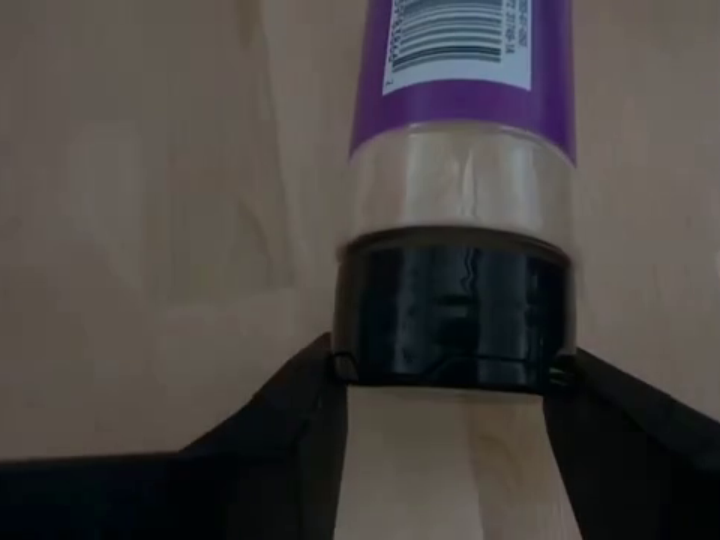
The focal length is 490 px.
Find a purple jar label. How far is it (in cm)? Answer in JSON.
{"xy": [468, 59], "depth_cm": 8.2}
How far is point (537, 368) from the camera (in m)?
0.08
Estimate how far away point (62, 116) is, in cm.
14.6
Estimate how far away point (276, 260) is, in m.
0.14
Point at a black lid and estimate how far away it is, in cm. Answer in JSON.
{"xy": [455, 312], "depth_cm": 7.6}
